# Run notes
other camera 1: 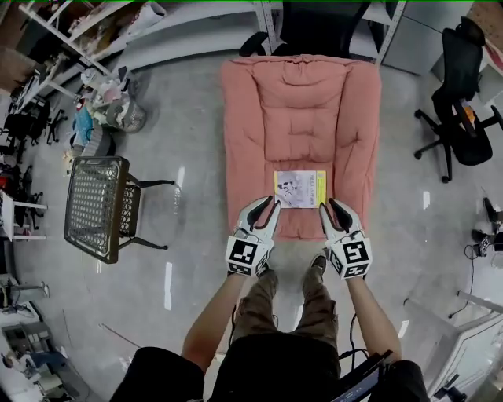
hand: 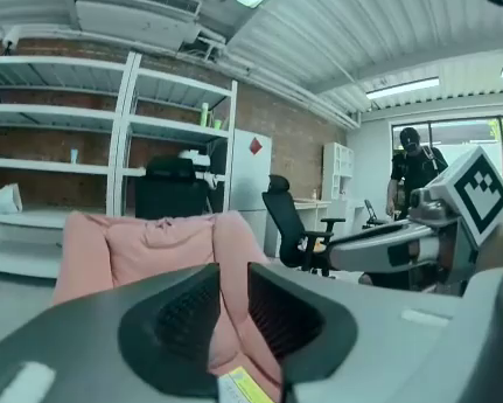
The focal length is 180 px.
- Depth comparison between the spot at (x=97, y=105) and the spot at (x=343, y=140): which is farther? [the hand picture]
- The spot at (x=343, y=140) is more distant.
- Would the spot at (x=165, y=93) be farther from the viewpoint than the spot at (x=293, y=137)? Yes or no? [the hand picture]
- no
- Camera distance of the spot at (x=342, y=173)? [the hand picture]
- Roughly 3.73 metres.
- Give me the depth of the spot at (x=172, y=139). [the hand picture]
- It's about 1.87 metres away.
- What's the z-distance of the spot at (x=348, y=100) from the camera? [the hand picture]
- The depth is 3.37 metres.
